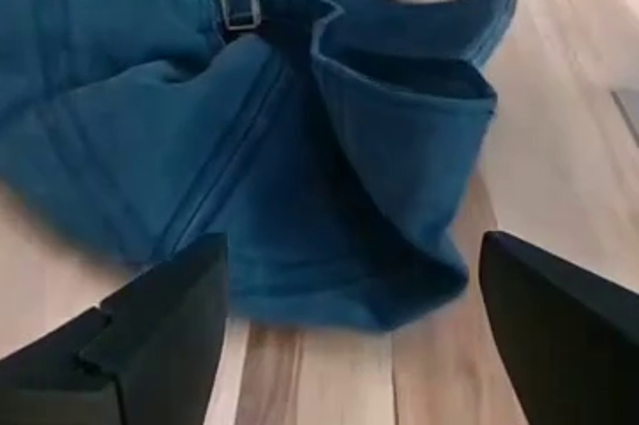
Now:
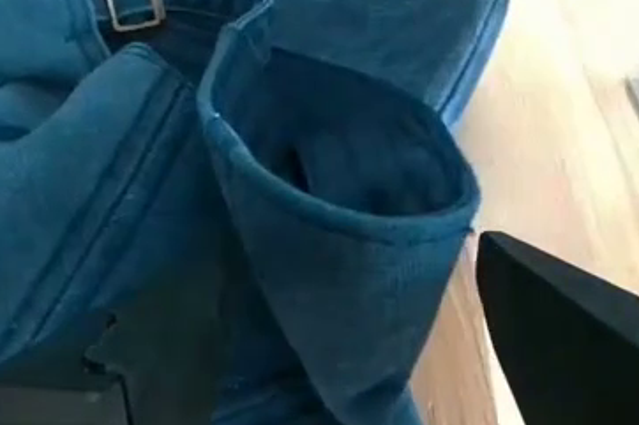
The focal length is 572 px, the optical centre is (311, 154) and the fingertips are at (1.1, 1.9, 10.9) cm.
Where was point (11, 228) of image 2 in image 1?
[187, 133]
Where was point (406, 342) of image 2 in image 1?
[454, 184]
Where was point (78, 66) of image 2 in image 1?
[205, 50]
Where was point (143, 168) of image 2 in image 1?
[266, 104]
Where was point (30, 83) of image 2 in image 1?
[173, 60]
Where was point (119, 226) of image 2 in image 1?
[252, 139]
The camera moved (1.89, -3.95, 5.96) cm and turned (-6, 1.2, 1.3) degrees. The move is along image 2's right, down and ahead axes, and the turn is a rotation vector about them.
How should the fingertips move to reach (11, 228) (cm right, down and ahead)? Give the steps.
In image 1: (187, 133)
Lens distortion: small
Corrected for the turn = (187, 133) rotated by (6, -1.2, -1.3) degrees = (172, 75)
Parallax in x = 172 - 11 = 161 px
Pixels from centre = 172 - 311 = -139 px
Depth = (focal length * move right - pixels from centre * move ahead) / parallax = (572 * 1.89 - (-139) * 5.96) / 161 = (1081.08 - (-828.44)) / 161 = 1909.52 / 161 = 11.9 cm
Right of the camera = (x - centre x) * depth / focal length = (11 - 311) * 11.9 / 572 = -6.2 cm
Down from the camera = (y - centre y) * depth / focal length = (228 - 154) * 11.9 / 572 = 1.5 cm
Offset = (right, down, depth) - fingertips = (-6.2, 1.5, 11.9) - (1.1, 1.9, 10.9) = (-7.3, -0.4, 1.0) cm
Between the fingers? no
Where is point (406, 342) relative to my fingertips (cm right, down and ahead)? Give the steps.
In image 1: (454, 184)
Lens distortion: small
Corrected for the turn = (454, 184) rotated by (6, -1.2, -1.3) degrees = (441, 121)
Parallax in y = 121 - 342 = -221 px
Pixels from centre = 121 - 154 = -33 px
Depth = (focal length * move down - pixels from centre * move ahead) / parallax = (572 * (-3.95) - (-33) * 5.96) / (-221) = (-2259.4 - (-196.68)) / (-221) = -2062.72 / (-221) = 9.3 cm
Right of the camera = (x - centre x) * depth / focal length = (406 - 311) * 9.3 / 572 = 1.5 cm
Down from the camera = (y - centre y) * depth / focal length = (342 - 154) * 9.3 / 572 = 3.1 cm
Offset = (right, down, depth) - fingertips = (1.5, 3.1, 9.3) - (1.1, 1.9, 10.9) = (0.4, 1.2, -1.6) cm
Between the fingers? yes
